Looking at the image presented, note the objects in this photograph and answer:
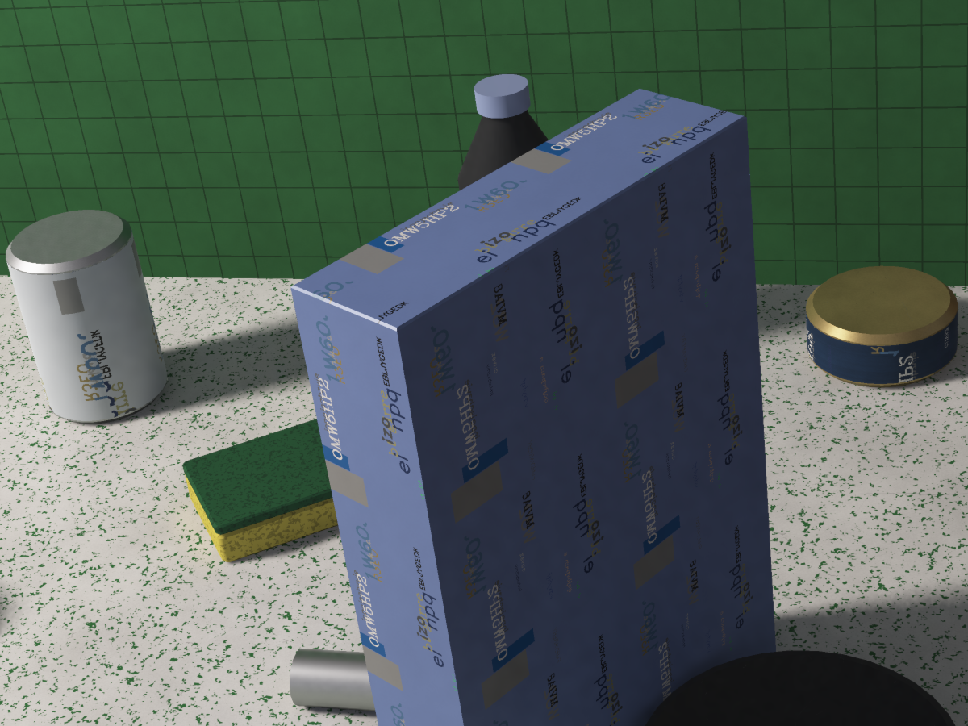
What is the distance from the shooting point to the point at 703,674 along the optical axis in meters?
0.834

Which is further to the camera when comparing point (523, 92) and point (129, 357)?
point (129, 357)

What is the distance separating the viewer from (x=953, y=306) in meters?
1.086

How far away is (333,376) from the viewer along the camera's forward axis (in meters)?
0.682

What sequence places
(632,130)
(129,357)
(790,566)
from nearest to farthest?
(632,130), (790,566), (129,357)

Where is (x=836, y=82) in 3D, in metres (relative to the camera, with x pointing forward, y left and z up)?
(1.436, -0.263, 0.209)

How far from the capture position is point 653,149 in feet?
2.399

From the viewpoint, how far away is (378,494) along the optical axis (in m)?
0.697

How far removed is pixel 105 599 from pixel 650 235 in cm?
41.8

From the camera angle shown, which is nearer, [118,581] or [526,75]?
[118,581]

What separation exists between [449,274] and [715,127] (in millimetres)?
138

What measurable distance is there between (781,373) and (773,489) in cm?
11.3

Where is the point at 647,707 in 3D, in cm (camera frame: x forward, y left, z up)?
(82.2, -7.0, -14.7)

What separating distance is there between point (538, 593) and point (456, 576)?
5.1 cm

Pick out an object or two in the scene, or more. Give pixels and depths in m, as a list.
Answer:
- can (882, 326): 1.073 m
- sponge (263, 491): 1.026 m

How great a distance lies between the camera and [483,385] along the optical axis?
0.681 m

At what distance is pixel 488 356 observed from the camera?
0.678 m

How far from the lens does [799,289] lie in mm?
1187
